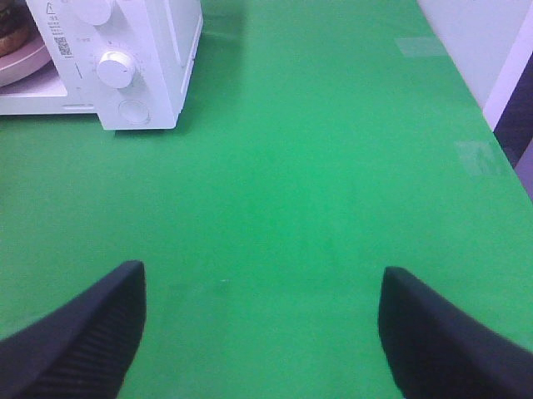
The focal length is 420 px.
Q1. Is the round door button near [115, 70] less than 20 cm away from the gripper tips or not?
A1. no

